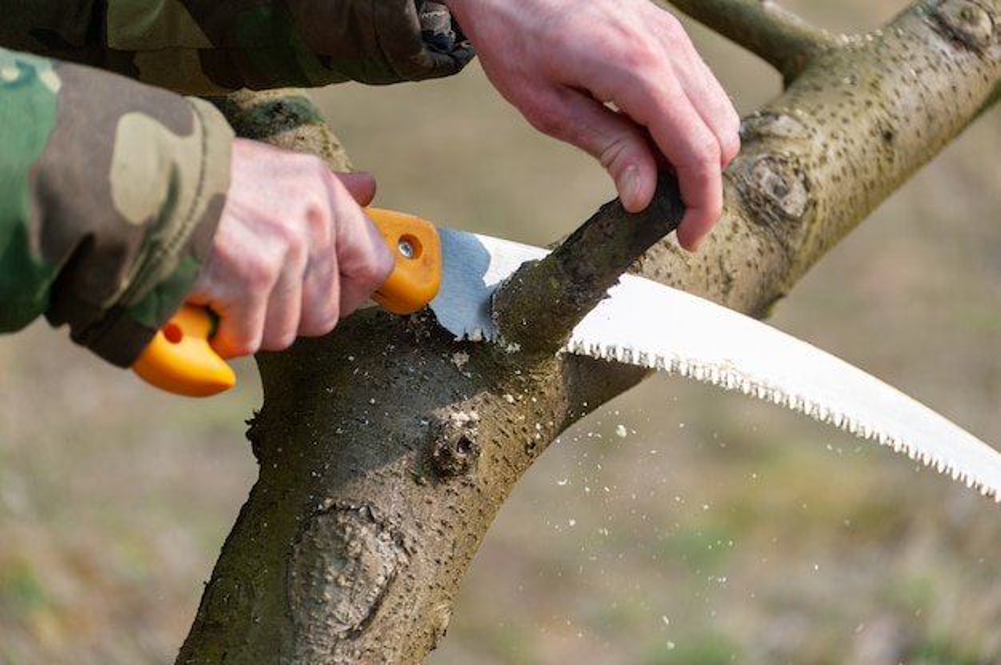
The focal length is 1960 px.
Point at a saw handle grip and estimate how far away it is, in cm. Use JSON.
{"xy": [197, 323], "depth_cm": 78.6}
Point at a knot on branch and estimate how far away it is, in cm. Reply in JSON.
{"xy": [776, 195], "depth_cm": 103.4}
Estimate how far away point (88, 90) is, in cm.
73.5
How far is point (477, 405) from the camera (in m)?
0.881
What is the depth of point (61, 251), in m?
0.721
